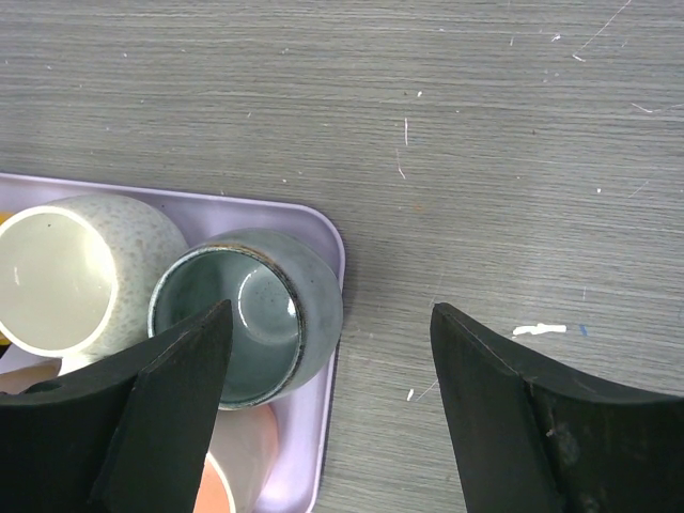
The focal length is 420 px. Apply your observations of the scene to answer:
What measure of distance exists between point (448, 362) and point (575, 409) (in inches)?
2.63

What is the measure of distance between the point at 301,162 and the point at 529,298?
169 mm

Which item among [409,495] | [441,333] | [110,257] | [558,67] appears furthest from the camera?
[409,495]

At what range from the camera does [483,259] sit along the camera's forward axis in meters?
0.264

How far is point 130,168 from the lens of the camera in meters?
0.297

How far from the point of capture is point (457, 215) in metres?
0.265

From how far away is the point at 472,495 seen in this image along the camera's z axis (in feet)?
0.344

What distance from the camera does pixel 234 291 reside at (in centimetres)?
27.5

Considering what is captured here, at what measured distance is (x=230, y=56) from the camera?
11.12 inches

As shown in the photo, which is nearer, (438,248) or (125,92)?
(438,248)

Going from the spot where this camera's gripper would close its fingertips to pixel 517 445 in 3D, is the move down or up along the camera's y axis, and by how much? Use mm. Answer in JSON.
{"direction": "down", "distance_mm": 17}

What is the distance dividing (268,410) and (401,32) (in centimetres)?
26.0

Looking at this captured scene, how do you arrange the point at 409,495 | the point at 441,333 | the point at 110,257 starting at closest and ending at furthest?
the point at 441,333 < the point at 110,257 < the point at 409,495

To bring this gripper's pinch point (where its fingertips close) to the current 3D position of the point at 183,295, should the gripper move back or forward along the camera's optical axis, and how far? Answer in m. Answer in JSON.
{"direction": "forward", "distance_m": 0.072}

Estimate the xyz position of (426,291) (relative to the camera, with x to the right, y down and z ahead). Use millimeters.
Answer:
(58, 19, 270)

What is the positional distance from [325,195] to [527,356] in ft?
0.660

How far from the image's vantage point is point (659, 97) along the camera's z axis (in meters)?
0.244

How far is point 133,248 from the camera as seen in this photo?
0.218m

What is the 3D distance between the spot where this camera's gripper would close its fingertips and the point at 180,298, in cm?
10.7

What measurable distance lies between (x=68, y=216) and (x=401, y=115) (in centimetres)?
19.8

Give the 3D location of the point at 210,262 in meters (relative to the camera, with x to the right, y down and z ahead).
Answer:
(-0.070, 0.001, 0.233)

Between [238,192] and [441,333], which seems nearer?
[441,333]

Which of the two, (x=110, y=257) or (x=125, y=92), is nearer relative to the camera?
(x=110, y=257)

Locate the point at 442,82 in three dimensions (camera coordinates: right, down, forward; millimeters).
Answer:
(67, -112, 262)

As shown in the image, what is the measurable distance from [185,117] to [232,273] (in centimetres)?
11.6

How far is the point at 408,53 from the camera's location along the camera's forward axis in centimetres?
26.5

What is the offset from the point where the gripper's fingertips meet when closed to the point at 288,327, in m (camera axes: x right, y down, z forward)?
(-0.029, 0.026, 0.127)
